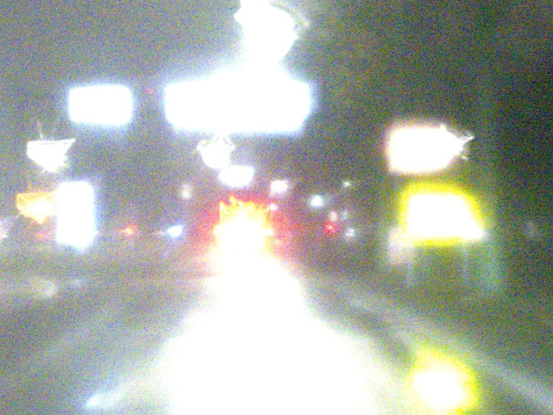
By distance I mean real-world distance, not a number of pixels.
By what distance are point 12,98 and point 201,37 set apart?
25.0ft

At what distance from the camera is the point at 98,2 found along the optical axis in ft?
241

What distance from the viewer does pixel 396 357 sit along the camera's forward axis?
33720 millimetres

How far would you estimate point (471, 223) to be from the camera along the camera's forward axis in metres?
33.7

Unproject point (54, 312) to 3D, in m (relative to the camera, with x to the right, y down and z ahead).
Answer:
(-8.54, 4.03, 73.49)

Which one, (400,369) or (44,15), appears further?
(44,15)

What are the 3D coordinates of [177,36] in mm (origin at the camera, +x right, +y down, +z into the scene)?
(-3827, -6541, 73741)

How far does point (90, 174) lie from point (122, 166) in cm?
126

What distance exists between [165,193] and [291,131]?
5.43m

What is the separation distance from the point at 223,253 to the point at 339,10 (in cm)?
1035

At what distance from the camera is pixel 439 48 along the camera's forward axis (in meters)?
33.7

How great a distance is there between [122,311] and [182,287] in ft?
8.24

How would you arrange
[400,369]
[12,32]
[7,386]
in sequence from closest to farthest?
[7,386] → [400,369] → [12,32]

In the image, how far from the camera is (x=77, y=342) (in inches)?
2902

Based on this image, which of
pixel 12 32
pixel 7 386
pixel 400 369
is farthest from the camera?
pixel 12 32

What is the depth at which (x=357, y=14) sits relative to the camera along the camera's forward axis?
73603mm

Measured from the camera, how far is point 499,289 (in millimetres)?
29374

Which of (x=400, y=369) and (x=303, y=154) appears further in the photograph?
(x=303, y=154)

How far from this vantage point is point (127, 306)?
242 ft

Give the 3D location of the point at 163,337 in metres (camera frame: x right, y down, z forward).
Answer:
(-4.37, 5.01, 73.82)

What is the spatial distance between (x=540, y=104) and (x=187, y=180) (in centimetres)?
4036

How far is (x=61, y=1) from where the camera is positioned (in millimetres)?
73367

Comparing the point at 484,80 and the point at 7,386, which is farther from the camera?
the point at 484,80
